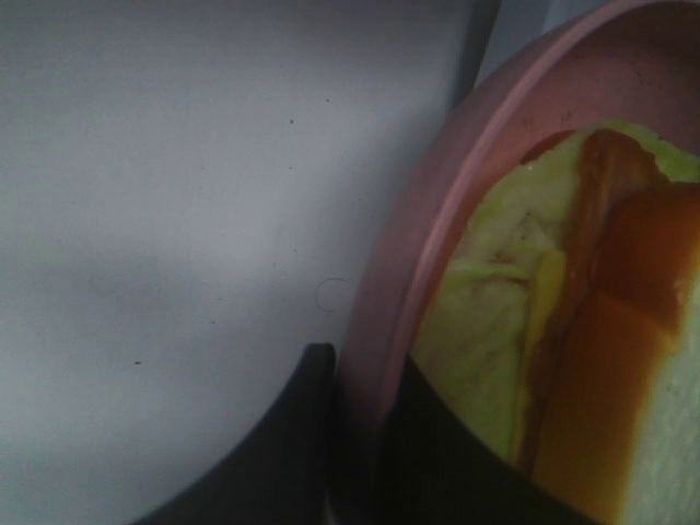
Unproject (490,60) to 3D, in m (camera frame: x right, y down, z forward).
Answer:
(0.055, -0.070, 0.215)

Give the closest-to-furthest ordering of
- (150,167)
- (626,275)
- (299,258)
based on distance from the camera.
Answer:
(626,275) < (150,167) < (299,258)

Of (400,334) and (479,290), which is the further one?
(479,290)

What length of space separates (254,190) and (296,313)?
49 millimetres

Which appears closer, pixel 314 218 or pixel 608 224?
pixel 608 224

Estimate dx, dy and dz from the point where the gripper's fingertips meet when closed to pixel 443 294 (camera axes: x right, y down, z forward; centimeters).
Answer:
(2.1, -1.9, 0.2)

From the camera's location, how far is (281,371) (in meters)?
0.209

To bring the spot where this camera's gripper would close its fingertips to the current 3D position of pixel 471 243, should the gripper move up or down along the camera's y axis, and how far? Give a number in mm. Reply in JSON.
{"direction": "up", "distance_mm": 31}

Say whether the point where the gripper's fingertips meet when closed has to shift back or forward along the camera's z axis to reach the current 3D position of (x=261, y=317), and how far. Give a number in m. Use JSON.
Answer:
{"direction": "forward", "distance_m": 0.082}

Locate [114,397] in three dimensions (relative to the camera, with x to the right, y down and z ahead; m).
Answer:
(-0.079, 0.053, 0.185)

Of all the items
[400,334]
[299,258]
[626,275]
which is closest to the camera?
[400,334]

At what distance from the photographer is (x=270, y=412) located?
3.42 inches

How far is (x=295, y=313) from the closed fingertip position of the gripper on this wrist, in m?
0.090

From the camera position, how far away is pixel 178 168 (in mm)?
184

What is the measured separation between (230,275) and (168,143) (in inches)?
1.95

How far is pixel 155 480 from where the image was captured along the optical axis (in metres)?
0.196

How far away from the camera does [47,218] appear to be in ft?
0.559

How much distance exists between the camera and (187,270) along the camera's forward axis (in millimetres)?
189

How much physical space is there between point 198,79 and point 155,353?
94mm

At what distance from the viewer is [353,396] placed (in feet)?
0.308

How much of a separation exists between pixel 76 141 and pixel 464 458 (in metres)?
0.152

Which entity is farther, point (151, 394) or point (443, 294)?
point (151, 394)

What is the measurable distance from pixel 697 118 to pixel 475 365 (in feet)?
0.355

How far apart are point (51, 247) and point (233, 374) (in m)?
0.075

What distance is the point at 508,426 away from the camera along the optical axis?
0.117m

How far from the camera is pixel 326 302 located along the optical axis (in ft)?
0.696

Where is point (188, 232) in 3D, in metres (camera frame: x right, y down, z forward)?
(-0.055, -0.003, 0.188)
